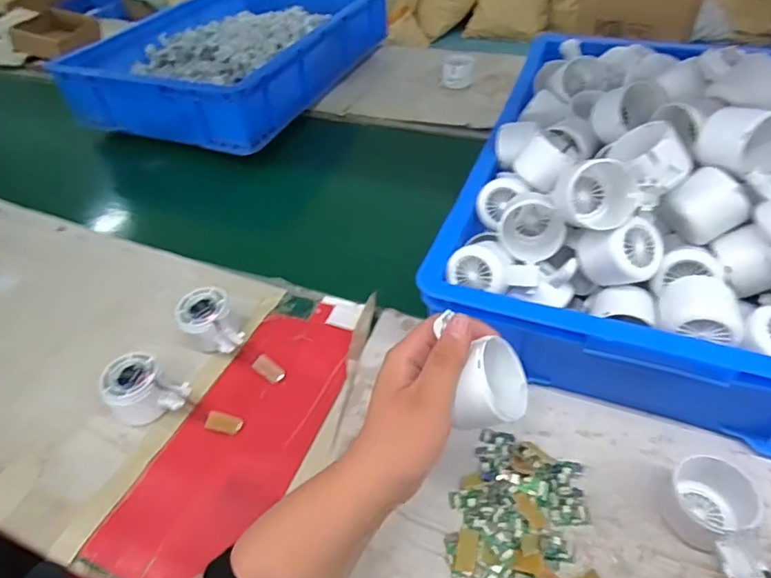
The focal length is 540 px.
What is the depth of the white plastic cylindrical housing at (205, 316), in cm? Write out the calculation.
Edges: (196, 288), (228, 354)
Physical size ~ 8.1 cm
Size in pixels = sqrt((228 - 196)**2 + (354 - 288)**2) = 73 px
Distance from the camera = focal length * physical size / size in pixels = 540 * 8.1 / 73 = 59.9 cm
